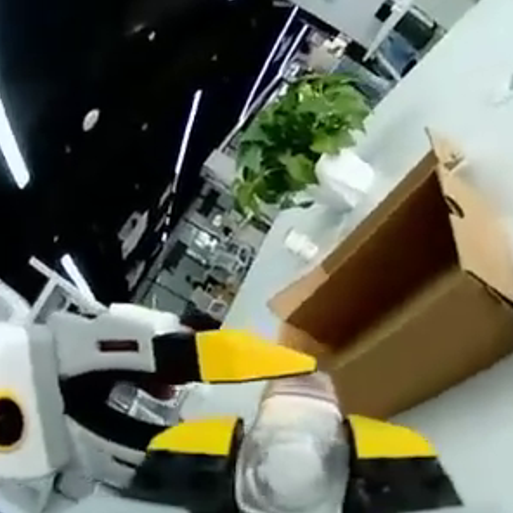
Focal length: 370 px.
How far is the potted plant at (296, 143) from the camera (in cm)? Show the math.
True size: about 24.0 cm
Edge pixels: (239, 146), (355, 140)
Apparent size = sqrt((355 - 239)^2 + (146 - 140)^2) = 116 px
Depth = focal length * true size / apparent size = 370 * 24.0 / 116 = 76.6 cm
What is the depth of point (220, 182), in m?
5.08
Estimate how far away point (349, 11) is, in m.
4.67
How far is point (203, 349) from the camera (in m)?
0.14
